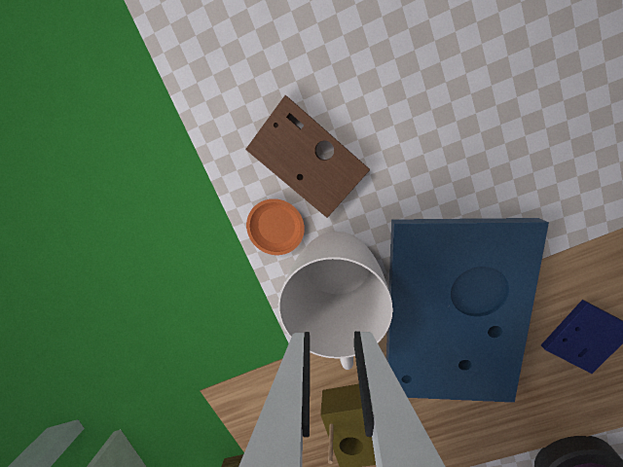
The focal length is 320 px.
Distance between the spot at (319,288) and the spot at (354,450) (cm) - 20 centimetres
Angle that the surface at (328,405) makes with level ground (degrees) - 90 deg
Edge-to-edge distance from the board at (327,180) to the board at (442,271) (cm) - 5 centimetres
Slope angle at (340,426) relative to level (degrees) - 0 deg
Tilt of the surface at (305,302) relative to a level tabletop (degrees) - 84 deg
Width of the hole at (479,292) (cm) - 5 centimetres
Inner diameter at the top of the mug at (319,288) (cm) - 9 centimetres
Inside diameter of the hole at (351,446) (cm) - 3 centimetres
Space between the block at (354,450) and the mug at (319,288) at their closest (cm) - 8 centimetres
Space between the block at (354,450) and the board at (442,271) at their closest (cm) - 2 centimetres
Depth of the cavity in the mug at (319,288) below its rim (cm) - 9 centimetres
